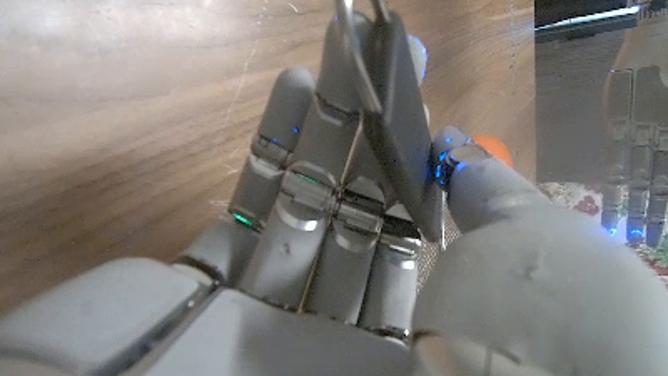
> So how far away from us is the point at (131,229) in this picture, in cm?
Roughly 16.7 cm
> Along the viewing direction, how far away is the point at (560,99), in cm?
Roughly 176.1 cm
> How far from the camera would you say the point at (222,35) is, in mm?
Roughly 202 mm
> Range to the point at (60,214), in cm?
Roughly 14.9 cm
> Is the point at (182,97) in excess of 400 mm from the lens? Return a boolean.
False
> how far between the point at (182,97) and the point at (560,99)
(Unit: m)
Roughly 2.009 m
